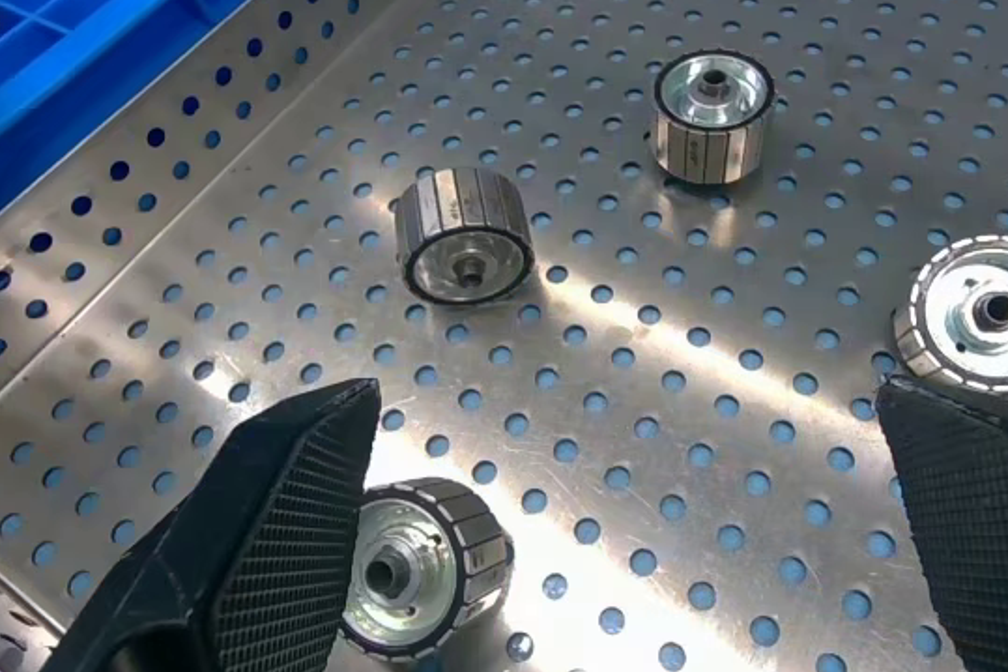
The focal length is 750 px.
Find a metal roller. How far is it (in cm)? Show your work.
Position in the image: (713, 94)
Edges: (707, 181), (717, 49)
Apparent span = sqrt((717 - 707)^2 + (181 - 49)^2) = 132 px
True span: about 4.3 cm
Depth = focal length * true span / apparent span = 750 * 4.3 / 132 = 24.4 cm
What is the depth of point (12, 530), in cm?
20.8
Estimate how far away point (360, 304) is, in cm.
23.3
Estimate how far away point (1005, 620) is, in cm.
7.4
